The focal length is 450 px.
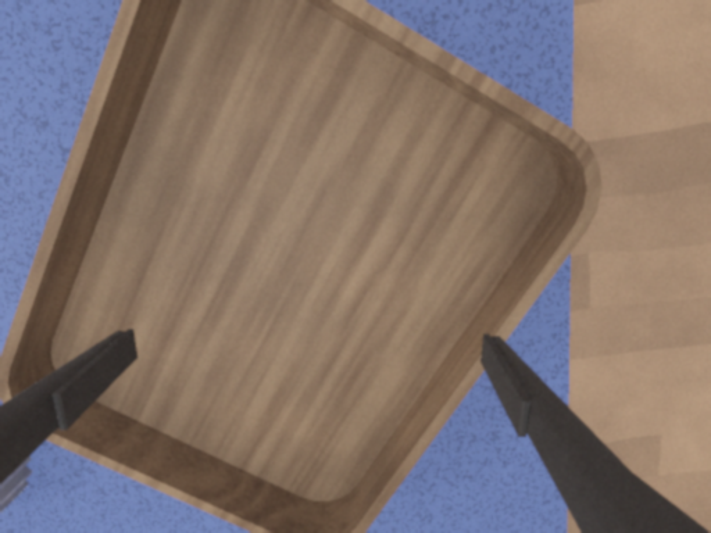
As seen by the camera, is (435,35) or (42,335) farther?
(42,335)

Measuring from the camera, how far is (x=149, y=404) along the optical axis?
0.219 meters

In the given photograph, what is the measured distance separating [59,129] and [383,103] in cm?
13.3

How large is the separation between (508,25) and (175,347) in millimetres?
194

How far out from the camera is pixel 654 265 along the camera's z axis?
0.635ft

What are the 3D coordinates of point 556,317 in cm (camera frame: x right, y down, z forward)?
(8.9, 2.3, 20.1)

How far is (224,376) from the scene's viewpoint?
213mm

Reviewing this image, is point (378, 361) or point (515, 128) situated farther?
point (378, 361)

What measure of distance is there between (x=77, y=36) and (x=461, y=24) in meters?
0.147

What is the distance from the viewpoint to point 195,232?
19.2cm

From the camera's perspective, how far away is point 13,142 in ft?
0.613

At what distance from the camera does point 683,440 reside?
21.9 centimetres

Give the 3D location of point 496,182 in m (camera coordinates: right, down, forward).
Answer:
(0.057, -0.034, 0.181)

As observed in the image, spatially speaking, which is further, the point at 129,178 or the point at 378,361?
the point at 378,361

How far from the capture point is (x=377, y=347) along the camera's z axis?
205 millimetres

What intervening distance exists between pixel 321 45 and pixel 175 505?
9.35 inches

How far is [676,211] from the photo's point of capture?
0.612 feet
